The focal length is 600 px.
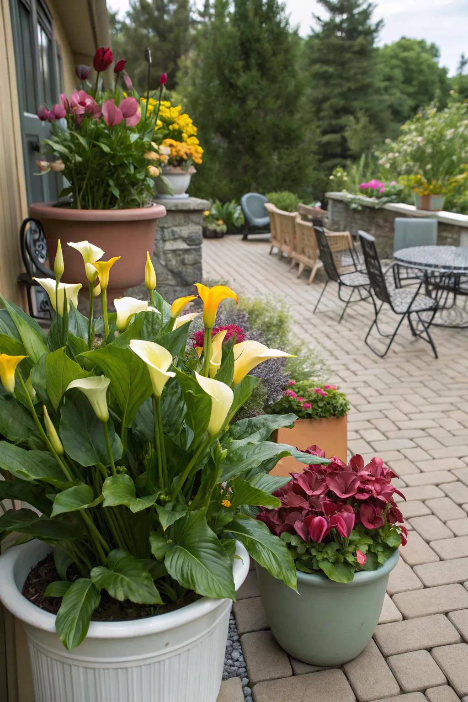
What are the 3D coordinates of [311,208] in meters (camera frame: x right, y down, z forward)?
(1.32, -2.43, 10.23)

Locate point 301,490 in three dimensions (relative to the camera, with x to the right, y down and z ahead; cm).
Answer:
(22, 46, 198)

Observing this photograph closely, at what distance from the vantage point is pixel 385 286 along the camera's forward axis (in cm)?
539

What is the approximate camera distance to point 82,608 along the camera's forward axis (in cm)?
125

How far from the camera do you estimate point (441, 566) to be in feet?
8.31

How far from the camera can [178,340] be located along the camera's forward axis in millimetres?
1434

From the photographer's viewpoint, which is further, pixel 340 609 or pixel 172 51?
pixel 172 51

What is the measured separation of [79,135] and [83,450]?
82.2 inches

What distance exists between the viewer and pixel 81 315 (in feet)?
5.49

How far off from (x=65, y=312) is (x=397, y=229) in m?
6.99

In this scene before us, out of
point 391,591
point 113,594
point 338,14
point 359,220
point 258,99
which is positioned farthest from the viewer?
point 338,14

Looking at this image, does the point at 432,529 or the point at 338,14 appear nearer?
the point at 432,529

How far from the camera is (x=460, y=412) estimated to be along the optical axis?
418 centimetres

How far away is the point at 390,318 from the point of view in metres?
6.55

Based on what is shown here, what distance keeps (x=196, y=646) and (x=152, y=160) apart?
105 inches

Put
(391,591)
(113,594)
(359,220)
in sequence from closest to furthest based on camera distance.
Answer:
(113,594), (391,591), (359,220)

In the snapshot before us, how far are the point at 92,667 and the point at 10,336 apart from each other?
0.76m

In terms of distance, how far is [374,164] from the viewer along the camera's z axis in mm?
14586

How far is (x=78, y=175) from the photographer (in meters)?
3.15

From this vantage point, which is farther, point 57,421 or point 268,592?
point 268,592

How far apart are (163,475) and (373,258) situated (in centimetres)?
440

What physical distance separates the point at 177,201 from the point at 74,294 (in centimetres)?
366

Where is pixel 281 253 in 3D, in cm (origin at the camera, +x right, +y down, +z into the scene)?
(79, -163, 1001)
